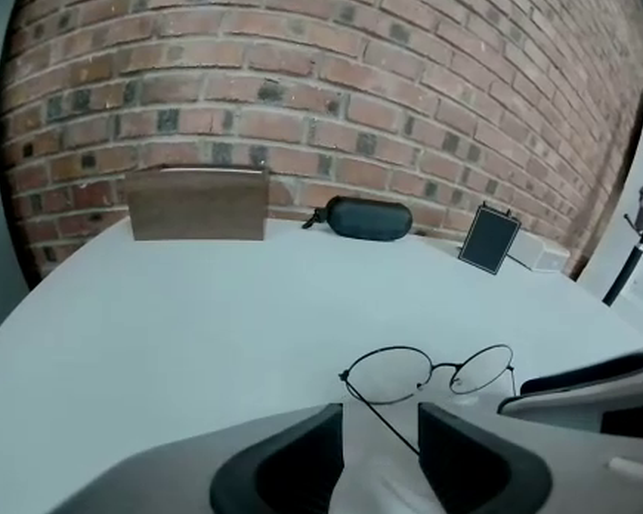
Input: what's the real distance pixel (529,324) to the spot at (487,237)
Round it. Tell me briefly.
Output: Estimated: 19 cm.
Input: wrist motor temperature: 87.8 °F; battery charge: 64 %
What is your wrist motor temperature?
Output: My wrist motor temperature is 87.8 °F.
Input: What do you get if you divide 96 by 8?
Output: It's 12.
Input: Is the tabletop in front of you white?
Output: Yes, the tabletop is white.
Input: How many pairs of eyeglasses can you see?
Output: I can see one pair of eyeglasses.
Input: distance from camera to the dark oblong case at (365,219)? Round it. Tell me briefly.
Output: Around 38 cm.
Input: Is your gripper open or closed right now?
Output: My gripper is open.
